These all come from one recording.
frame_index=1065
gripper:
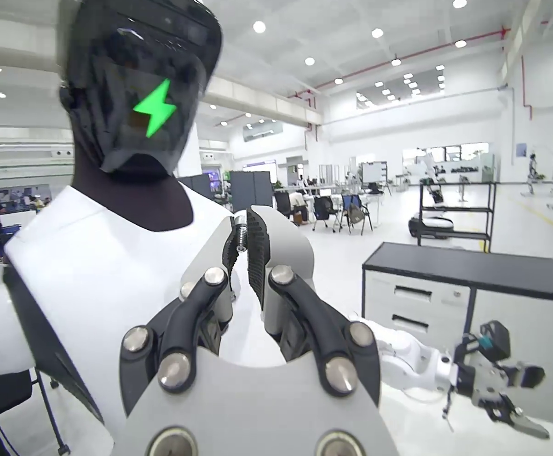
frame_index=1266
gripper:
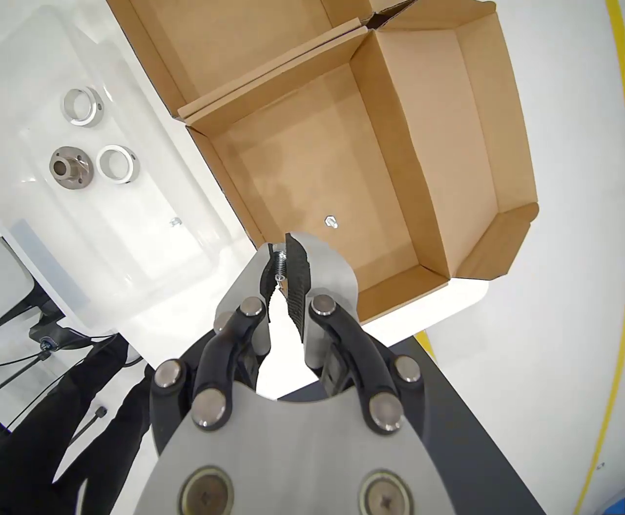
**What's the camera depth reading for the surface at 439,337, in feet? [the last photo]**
4.4 ft

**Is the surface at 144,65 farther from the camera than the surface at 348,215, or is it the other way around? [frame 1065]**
the surface at 348,215

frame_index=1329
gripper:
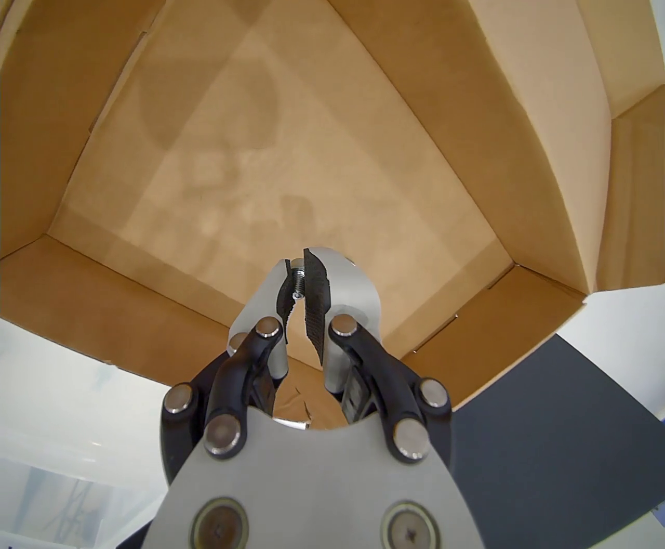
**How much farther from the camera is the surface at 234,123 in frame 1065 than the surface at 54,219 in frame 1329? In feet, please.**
20.7 ft

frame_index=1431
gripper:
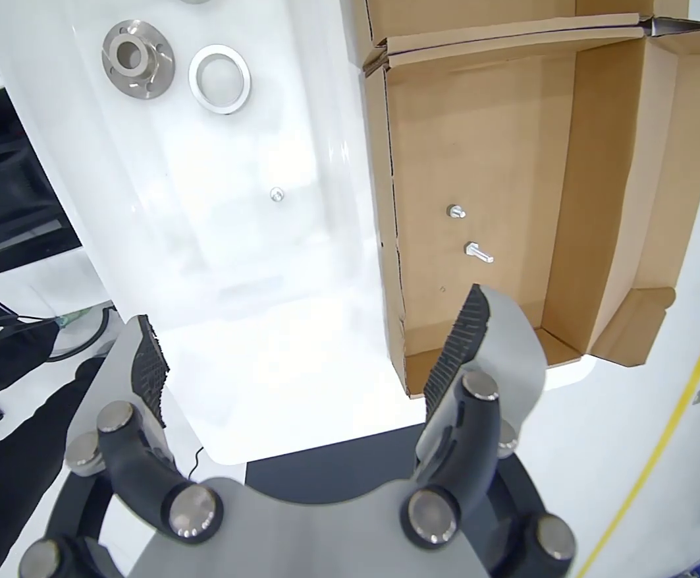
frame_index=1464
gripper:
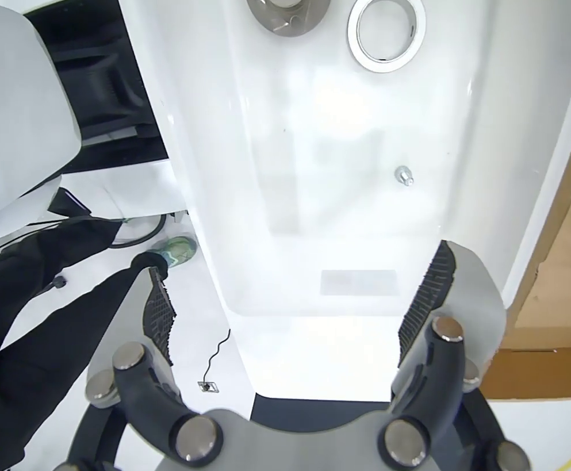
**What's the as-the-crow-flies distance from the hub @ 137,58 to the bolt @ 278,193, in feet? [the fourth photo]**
0.5 ft

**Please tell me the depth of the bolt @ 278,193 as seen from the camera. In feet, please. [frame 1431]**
1.0 ft

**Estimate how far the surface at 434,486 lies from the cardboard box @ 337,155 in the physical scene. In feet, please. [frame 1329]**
0.5 ft

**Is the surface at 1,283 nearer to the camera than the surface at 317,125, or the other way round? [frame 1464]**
the surface at 317,125

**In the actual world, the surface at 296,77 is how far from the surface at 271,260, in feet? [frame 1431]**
0.5 ft

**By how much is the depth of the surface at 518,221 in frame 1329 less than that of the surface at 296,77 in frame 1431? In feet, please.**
0.3 ft

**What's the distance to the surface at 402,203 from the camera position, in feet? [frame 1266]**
1.1 ft

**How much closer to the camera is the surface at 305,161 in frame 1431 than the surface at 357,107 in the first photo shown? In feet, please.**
21.1 ft

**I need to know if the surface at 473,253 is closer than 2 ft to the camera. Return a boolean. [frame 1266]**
true

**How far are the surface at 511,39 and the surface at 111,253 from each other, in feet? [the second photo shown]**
2.5 ft

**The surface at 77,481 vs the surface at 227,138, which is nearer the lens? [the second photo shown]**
the surface at 227,138

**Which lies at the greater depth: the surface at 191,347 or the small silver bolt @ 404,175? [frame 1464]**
the surface at 191,347

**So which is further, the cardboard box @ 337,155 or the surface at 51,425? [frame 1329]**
the surface at 51,425

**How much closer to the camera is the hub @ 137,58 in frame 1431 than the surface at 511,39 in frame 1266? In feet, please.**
0.5 ft

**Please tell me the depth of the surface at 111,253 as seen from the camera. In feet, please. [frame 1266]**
1.1 ft

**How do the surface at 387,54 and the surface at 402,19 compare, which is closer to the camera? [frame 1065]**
the surface at 402,19

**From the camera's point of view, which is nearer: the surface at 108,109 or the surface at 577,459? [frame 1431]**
the surface at 108,109

